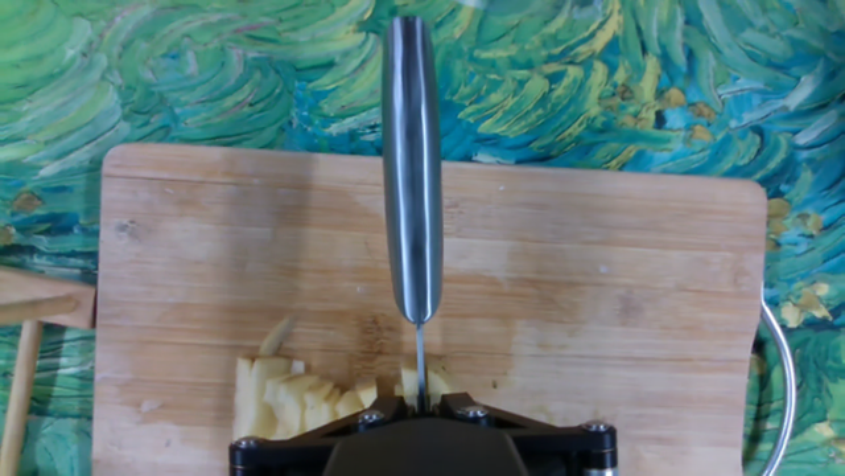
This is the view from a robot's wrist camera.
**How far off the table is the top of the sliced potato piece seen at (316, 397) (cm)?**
3.7 centimetres

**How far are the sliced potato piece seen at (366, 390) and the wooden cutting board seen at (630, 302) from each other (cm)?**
14.6 centimetres

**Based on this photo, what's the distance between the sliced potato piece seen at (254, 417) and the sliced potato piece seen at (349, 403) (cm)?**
4.9 centimetres

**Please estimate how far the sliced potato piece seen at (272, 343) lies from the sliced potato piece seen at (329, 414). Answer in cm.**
4.8 centimetres

